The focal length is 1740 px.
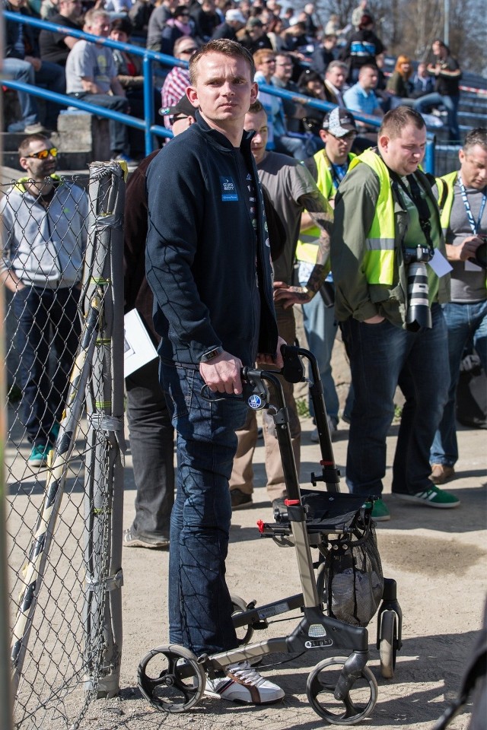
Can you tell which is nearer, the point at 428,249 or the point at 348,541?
the point at 348,541

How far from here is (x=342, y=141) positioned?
487 inches

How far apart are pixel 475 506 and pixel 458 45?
6994cm

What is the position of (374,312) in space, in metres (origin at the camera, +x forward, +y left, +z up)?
(9.34, -0.70, 0.28)

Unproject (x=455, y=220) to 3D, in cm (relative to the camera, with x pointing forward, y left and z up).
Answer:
(1102, -134, 91)

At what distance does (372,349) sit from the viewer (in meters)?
9.45

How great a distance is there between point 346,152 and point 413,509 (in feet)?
10.7

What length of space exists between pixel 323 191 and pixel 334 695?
23.3ft

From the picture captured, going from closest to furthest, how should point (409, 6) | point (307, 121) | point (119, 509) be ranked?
point (119, 509)
point (307, 121)
point (409, 6)

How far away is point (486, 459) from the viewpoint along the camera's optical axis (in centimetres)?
1212

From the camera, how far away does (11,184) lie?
5.17 meters

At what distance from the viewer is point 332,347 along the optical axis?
13352mm

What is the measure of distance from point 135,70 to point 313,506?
1613 cm

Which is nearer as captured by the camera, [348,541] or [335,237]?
[348,541]

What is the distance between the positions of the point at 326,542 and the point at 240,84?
65.5 inches

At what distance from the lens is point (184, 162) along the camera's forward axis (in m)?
5.68

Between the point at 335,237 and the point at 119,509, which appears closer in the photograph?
the point at 119,509

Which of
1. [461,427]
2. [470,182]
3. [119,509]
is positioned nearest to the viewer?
[119,509]

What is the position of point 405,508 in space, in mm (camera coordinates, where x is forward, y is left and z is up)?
(10344, -959, -851)

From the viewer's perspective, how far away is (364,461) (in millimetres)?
9820

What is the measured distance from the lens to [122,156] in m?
18.2

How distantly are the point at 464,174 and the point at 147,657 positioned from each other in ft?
19.0

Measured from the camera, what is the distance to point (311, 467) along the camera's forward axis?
38.6 ft
